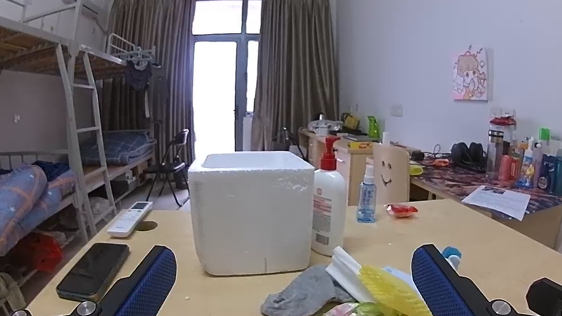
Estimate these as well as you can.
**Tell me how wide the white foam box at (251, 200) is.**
16.8cm.

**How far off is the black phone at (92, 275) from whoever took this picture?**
32.2cm.

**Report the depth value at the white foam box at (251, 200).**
37.7cm.

